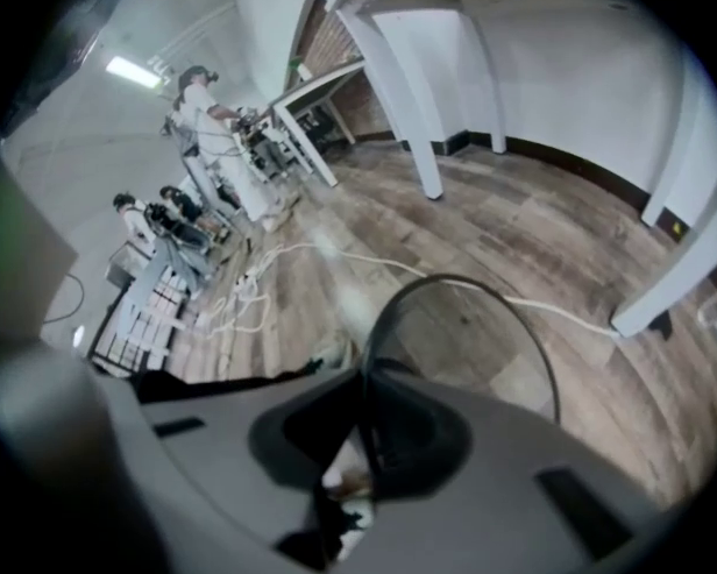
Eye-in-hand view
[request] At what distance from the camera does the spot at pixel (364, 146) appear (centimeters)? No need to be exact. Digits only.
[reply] 162
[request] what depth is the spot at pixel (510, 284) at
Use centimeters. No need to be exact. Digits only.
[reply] 35
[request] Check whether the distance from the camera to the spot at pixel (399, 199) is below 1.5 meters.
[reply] Yes
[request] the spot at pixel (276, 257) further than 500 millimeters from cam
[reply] Yes
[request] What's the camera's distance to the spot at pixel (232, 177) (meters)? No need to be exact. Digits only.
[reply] 0.97
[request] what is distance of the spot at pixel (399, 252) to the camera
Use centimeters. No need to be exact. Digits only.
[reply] 58
